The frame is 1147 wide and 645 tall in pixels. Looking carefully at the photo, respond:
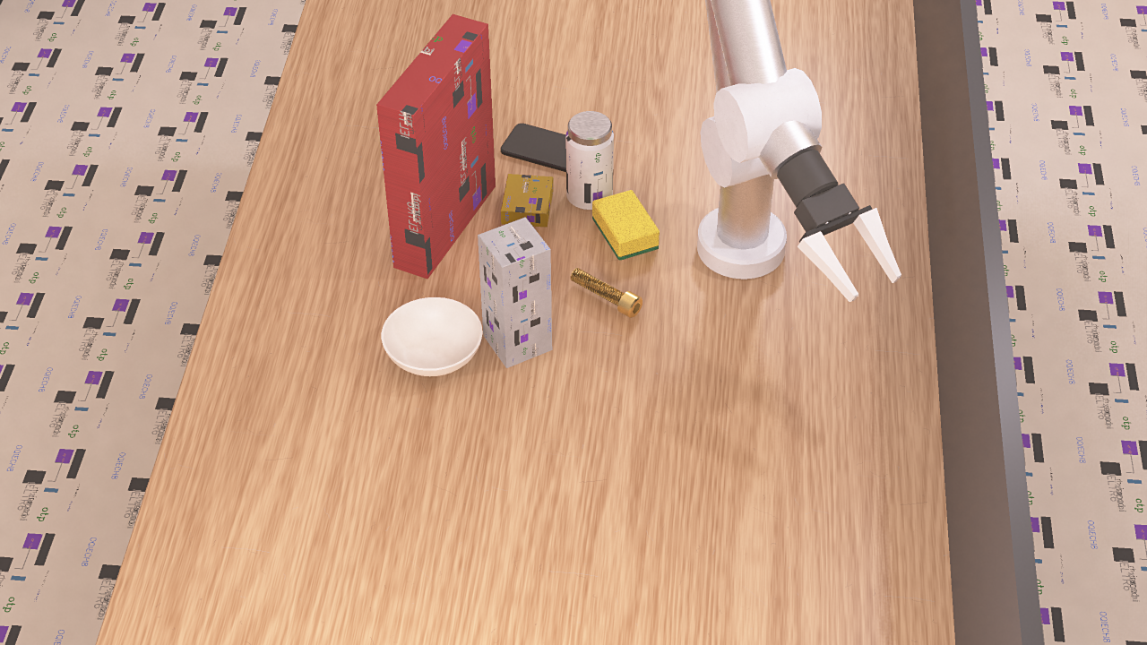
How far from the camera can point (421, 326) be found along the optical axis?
235.9 centimetres

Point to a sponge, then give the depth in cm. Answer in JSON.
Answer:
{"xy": [625, 225], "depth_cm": 245.7}

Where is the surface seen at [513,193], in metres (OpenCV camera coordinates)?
(-0.084, -0.180, 2.514)

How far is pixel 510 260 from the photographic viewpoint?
2.196 metres

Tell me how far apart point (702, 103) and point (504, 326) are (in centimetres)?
61.2

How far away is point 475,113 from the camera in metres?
2.410

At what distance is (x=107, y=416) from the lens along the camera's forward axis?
3.272m

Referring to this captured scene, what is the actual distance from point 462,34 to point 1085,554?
57.45 inches

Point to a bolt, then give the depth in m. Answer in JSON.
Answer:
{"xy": [608, 293], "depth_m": 2.385}

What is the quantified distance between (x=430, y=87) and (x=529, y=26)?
0.596 m

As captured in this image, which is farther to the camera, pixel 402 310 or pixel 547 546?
pixel 402 310

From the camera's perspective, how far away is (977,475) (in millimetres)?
1951

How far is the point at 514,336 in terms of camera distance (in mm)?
2285

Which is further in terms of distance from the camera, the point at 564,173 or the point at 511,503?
the point at 564,173

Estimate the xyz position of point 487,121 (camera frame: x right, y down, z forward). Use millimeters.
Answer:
(-118, -276, 2457)

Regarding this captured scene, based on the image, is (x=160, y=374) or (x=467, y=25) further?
(x=160, y=374)

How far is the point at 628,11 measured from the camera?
285.3 centimetres

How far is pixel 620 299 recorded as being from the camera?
2.368 metres

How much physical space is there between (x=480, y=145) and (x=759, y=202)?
39.4cm
